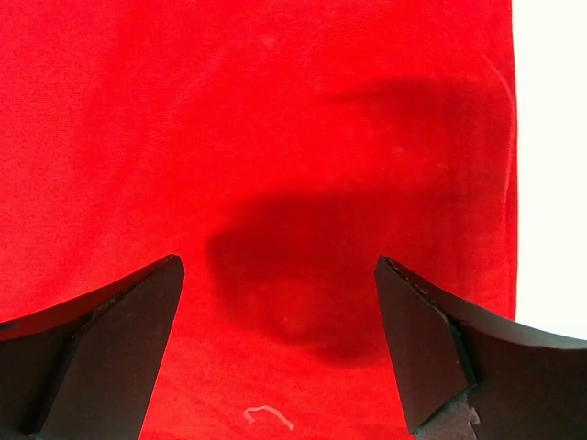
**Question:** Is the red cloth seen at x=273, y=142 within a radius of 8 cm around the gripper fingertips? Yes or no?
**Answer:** yes

